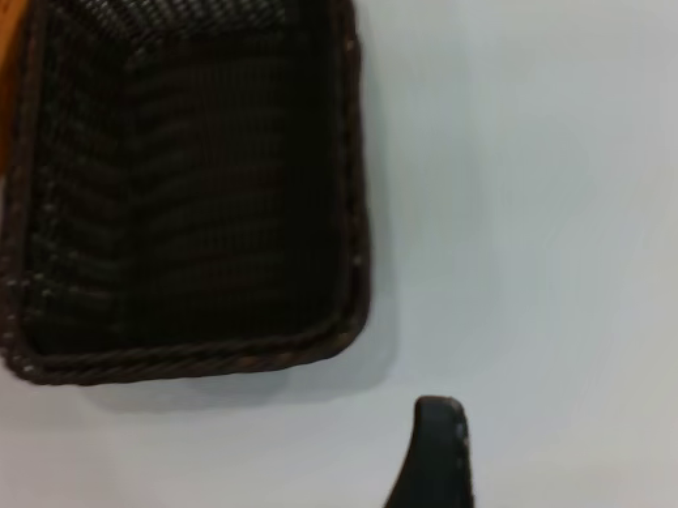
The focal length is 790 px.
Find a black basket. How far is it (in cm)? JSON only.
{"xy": [186, 150], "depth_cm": 54.1}
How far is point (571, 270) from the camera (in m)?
0.470
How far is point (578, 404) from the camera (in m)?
0.441
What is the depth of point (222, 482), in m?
0.441
